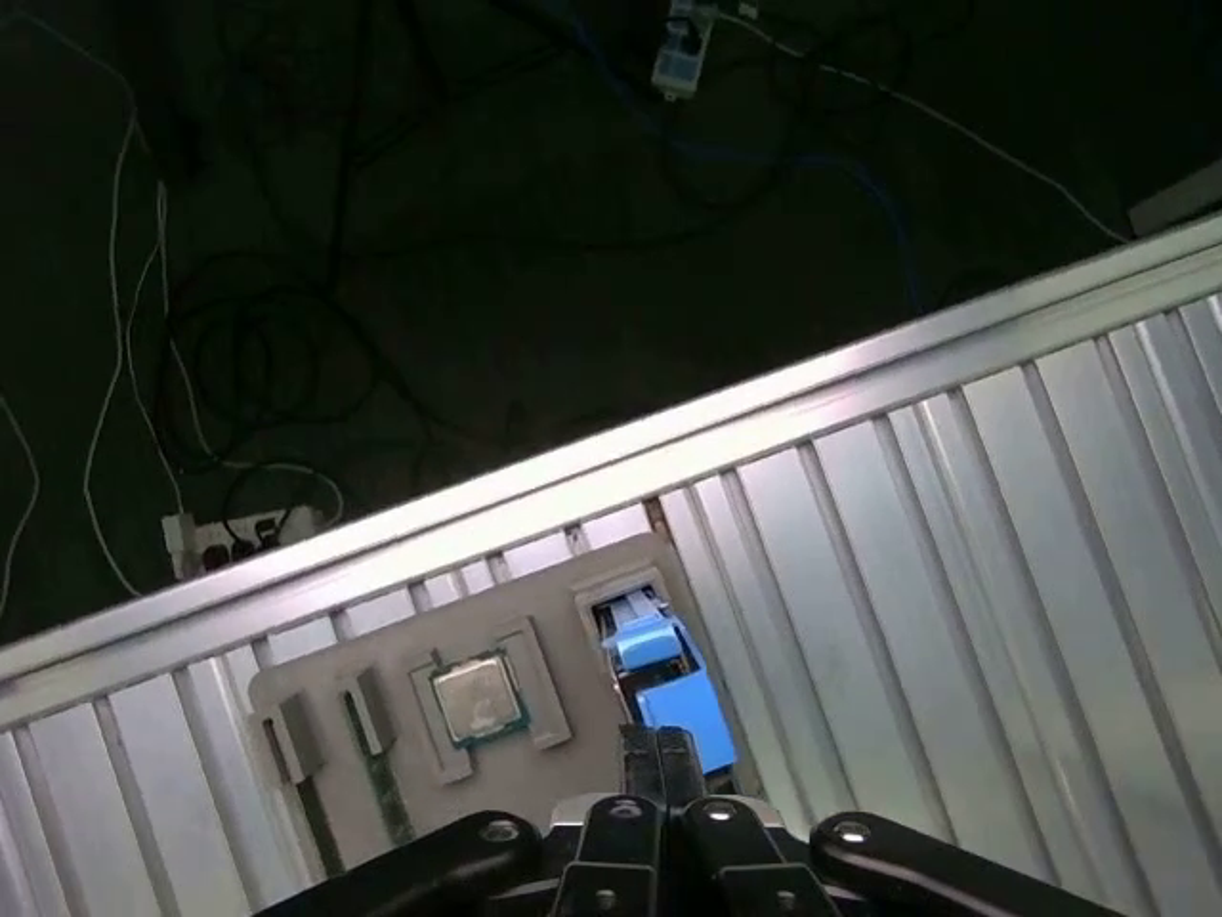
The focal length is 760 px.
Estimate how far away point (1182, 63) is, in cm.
125.8
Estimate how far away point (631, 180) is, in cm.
122.1
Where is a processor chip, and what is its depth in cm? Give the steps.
Pixel: (482, 707)
Edges: (466, 663), (492, 739)
Apparent size = sqrt((492 - 466)**2 + (739 - 663)**2) = 80 px
Real size ~ 3.6 cm
Depth = focal length * real size / apparent size = 760 * 3.6 / 80 = 34.2 cm
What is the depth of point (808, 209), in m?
1.229
